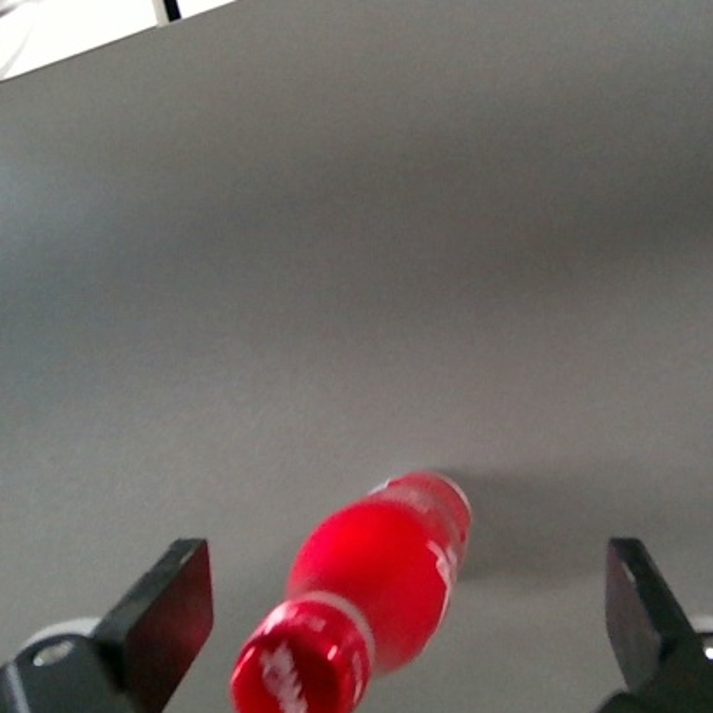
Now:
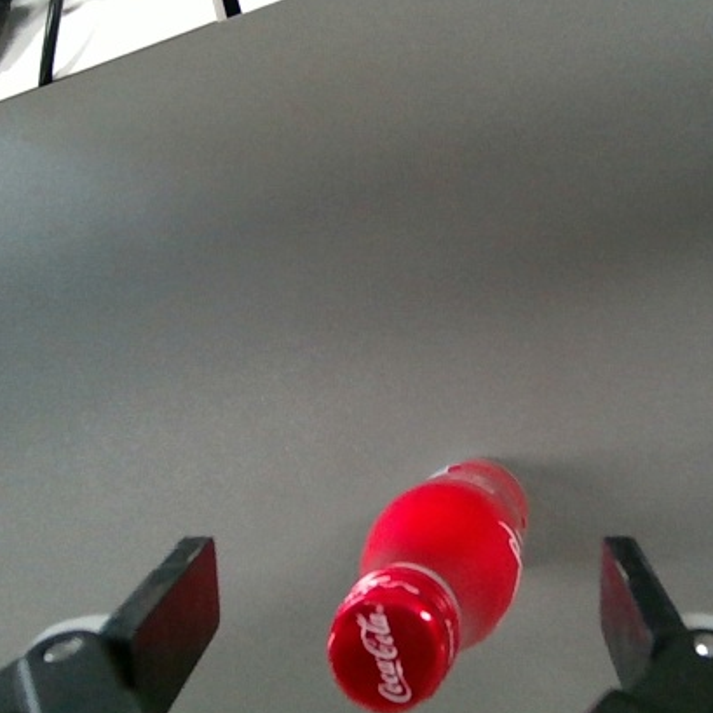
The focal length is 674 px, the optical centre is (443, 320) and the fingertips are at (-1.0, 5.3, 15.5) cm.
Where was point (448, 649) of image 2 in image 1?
[355, 682]
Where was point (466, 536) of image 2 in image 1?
[389, 560]
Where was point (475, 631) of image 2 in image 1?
[396, 656]
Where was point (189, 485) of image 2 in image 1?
[130, 501]
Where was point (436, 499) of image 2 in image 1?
[363, 521]
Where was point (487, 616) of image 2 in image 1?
[410, 639]
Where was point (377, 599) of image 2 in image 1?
[282, 634]
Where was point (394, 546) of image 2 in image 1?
[313, 573]
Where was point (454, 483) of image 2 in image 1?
[384, 503]
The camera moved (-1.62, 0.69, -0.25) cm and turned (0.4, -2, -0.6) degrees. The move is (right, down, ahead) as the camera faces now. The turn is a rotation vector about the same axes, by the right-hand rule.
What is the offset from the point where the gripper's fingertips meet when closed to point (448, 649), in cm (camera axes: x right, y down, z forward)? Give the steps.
Same point in image 1: (355, 682)
Lens distortion: small
Without the rotation = (355, 682) rotated by (-0.4, 2, 0.6) degrees = (375, 686)
Shift in x = 375 - 448 = -73 px
Pixels from centre = 375 - 443 = -68 px
Depth = (focal length * move right - pixels from centre * move ahead) / shift = (674 * (-1.62) - (-68) * (-0.25)) / (-73) = (-1091.88 - 17) / (-73) = -1108.88 / (-73) = 15.2 cm
Right of the camera = (x - centre x) * depth / focal length = (448 - 443) * 15.2 / 674 = 0.1 cm
Down from the camera = (y - centre y) * depth / focal length = (649 - 320) * 15.2 / 674 = 7.4 cm
Offset = (right, down, depth) - fingertips = (0.1, 7.4, 15.2) - (-1.0, 5.3, 15.5) = (1.1, 2.1, -0.3) cm
Between the fingers? no
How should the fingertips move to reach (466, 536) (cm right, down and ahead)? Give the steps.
Same point in image 1: (389, 560)
Lens distortion: small
Without the rotation = (389, 560) rotated by (-0.4, 2, 0.6) degrees = (410, 564)
Shift in x = 410 - 466 = -56 px
Pixels from centre = 410 - 443 = -33 px
Depth = (focal length * move right - pixels from centre * move ahead) / shift = (674 * (-1.62) - (-33) * (-0.25)) / (-56) = (-1091.88 - 8.25) / (-56) = -1100.13 / (-56) = 19.6 cm
Right of the camera = (x - centre x) * depth / focal length = (466 - 443) * 19.6 / 674 = 0.7 cm
Down from the camera = (y - centre y) * depth / focal length = (536 - 320) * 19.6 / 674 = 6.3 cm
Offset = (right, down, depth) - fingertips = (0.7, 6.3, 19.6) - (-1.0, 5.3, 15.5) = (1.7, 1.0, 4.1) cm
Between the fingers? no
